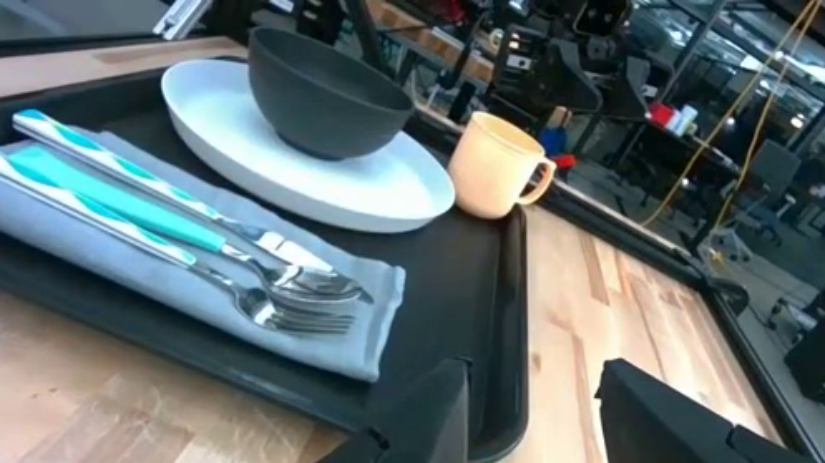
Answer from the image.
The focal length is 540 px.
<question>how far up or down should you move the gripper, in its own frame, to line up on the small grey cloth seen at 5,208 in millimeters? Reply in plain English.</question>
<answer>You need 5 millimeters up.</answer>
<question>Is the metal fork seen at 307,271 positioned less than 100 millimeters from the arm's fingertips? Yes or no?</question>
<answer>no</answer>
<question>What's the straight-line gap from fingertip to the plate seen at 382,191 in millimeters? Reply in plain English.</question>
<answer>Something like 406 millimeters.</answer>
<question>From the wrist camera, does the small grey cloth seen at 5,208 show up left or right of the gripper? Reply in plain English.</question>
<answer>My answer: left.</answer>
<question>The small grey cloth seen at 5,208 — how far ahead of the fingertips along the approach axis in millimeters? Reply in plain English.</question>
<answer>154 millimeters more.</answer>
